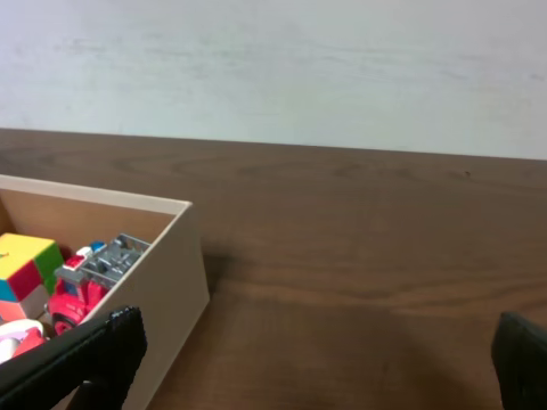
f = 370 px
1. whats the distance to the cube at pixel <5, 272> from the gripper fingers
29.2 cm
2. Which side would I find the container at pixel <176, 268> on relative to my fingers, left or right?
Left
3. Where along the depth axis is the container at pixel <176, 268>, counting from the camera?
25.6 cm
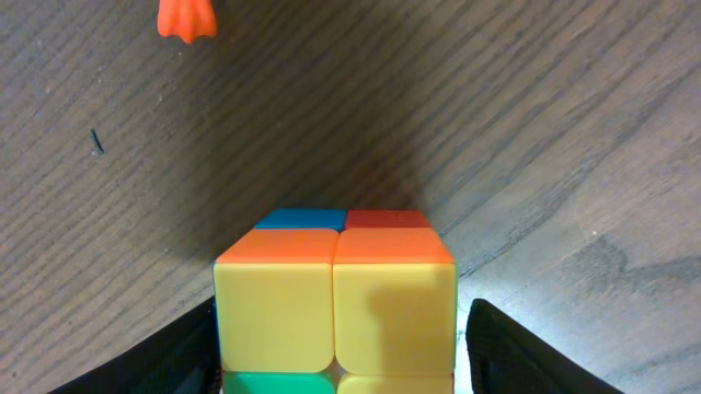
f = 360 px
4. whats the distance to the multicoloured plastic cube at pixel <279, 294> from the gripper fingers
2.9 cm
